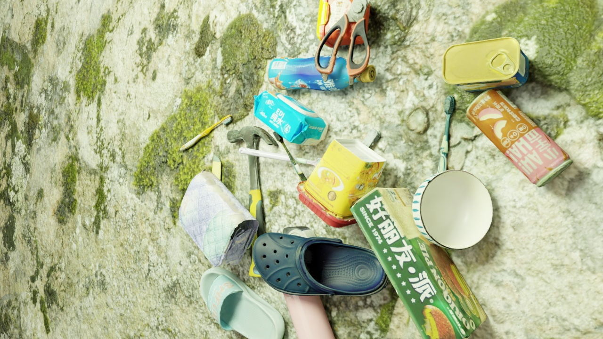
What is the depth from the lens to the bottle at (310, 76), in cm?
80.9
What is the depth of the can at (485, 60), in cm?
62.2
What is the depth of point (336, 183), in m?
0.68
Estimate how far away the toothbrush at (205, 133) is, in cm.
103.8
